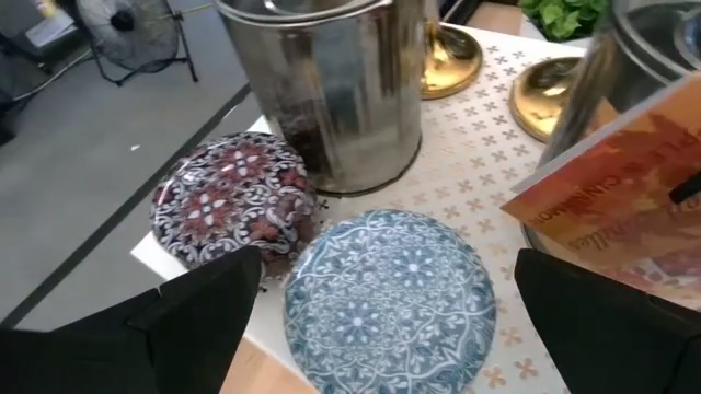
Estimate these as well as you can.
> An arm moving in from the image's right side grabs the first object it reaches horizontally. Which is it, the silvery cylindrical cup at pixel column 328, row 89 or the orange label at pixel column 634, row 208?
the orange label
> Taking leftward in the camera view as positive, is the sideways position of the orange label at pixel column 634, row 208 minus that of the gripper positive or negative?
negative
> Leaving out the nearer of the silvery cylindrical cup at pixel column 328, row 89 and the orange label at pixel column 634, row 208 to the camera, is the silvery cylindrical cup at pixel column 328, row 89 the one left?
yes
